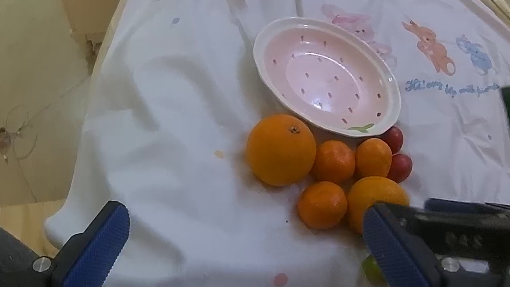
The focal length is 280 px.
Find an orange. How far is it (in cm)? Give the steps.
Pixel: (279, 146)
Opposite edges: (249, 166), (312, 134)
Apparent size = √((312 − 249)² + (166 − 134)²) = 71 px
Physical size ≈ 6.0 cm
Distance = focal length × physical size ÷ apparent size = 280 × 6.0 ÷ 71 = 23.7 cm
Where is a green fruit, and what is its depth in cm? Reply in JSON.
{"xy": [372, 273], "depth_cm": 19.6}
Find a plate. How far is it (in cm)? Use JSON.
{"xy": [327, 75], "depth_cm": 35.1}
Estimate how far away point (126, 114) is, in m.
0.26
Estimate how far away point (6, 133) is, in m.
0.74
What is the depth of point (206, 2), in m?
0.37
